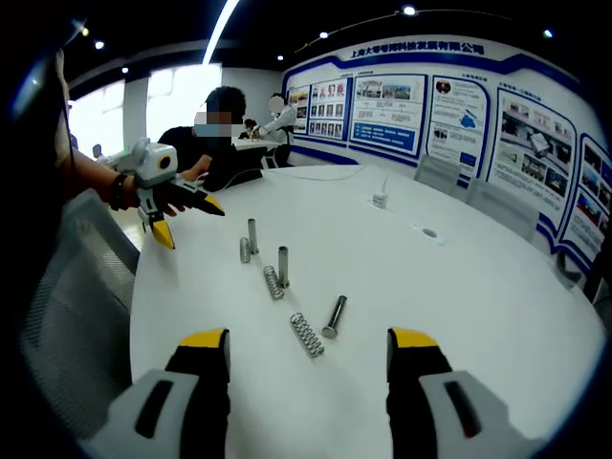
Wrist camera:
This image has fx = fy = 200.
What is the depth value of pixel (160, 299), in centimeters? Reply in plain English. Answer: Around 20.6 centimeters.
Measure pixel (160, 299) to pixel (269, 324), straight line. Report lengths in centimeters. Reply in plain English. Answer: roughly 15.5 centimeters
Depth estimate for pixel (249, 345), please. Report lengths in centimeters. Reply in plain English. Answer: 17.9 centimeters or so.
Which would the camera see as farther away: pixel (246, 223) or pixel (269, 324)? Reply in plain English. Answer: I'd go with pixel (246, 223).
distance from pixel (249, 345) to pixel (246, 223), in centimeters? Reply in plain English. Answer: I'd say 27.3 centimeters.
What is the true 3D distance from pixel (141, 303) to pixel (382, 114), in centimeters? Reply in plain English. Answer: The distance is about 270.1 centimeters.
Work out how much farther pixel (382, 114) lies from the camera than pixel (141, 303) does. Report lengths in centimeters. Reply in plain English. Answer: 185.9 centimeters behind.
